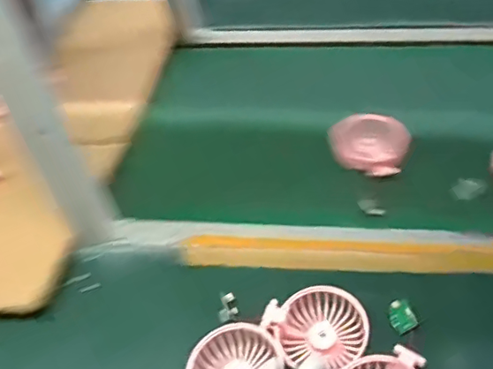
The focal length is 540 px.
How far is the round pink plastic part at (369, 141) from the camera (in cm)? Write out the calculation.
Opposite edges: (328, 141), (411, 141)
True span ≈ 10.7 cm
Span in pixels = 411 - 328 = 83 px
Distance from the camera = focal length * true span / span in pixels = 540 * 10.7 / 83 = 69.6 cm
